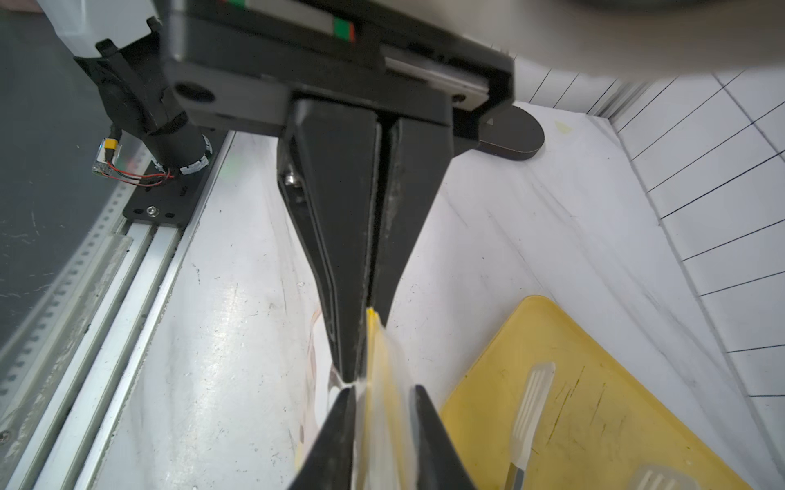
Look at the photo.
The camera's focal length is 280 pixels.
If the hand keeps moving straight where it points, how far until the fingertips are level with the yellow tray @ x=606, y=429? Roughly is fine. 13 cm along the approach axis.
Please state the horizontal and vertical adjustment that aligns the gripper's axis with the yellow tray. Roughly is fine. I'd say 25 cm right and 22 cm down.
